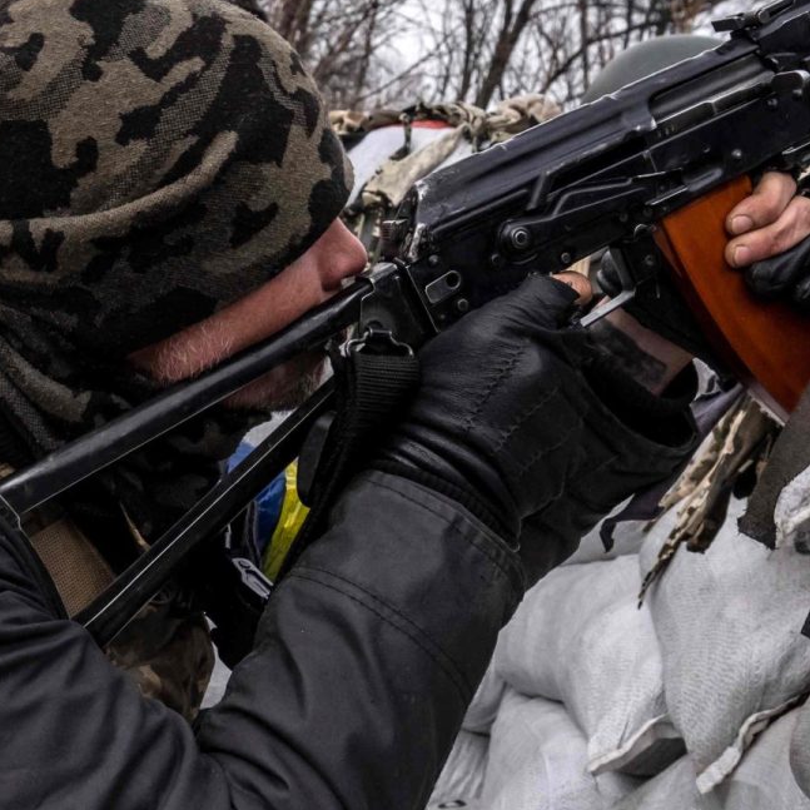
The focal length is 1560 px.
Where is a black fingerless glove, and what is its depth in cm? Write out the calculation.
Location: (533, 425)
Edge pixels: (421, 384), (669, 473)
Size in pixels = √((669 − 421)² + (473 − 384)²) = 263 px
Real size ≈ 15.8 cm
Depth = focal length × real size ÷ size in pixels = 1560 × 15.8 ÷ 263 = 93.7 cm
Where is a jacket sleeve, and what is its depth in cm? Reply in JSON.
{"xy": [63, 743], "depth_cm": 74.0}
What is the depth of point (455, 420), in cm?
90.8
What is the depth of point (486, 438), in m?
0.905
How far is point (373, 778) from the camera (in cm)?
82.5
